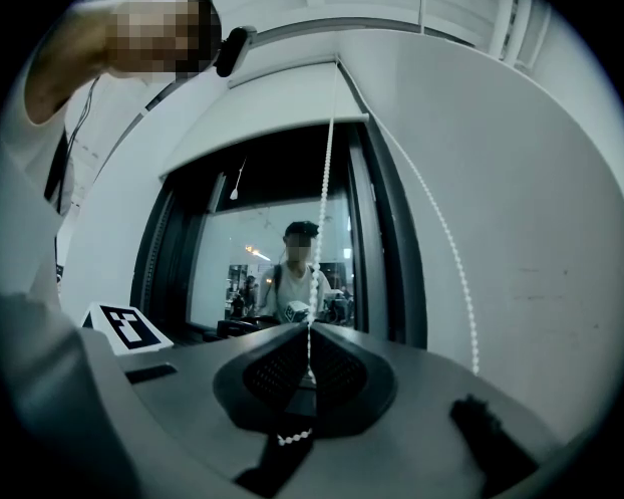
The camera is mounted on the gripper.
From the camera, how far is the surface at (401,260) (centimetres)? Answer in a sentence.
From the look of it, the surface at (401,260) is 20.6 cm from the camera.

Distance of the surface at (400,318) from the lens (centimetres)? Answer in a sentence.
The surface at (400,318) has a depth from the camera of 19.5 cm.

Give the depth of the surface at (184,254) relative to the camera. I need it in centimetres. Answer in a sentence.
In camera coordinates, the surface at (184,254) has a depth of 50.1 cm.

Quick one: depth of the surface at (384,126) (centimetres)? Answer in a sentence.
In this image, the depth of the surface at (384,126) is roughly 27.4 cm.

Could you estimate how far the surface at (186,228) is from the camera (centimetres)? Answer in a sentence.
The surface at (186,228) appears at a camera distance of 51.1 cm.

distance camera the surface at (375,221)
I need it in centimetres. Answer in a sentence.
The camera sees the surface at (375,221) at a depth of 27.1 cm.

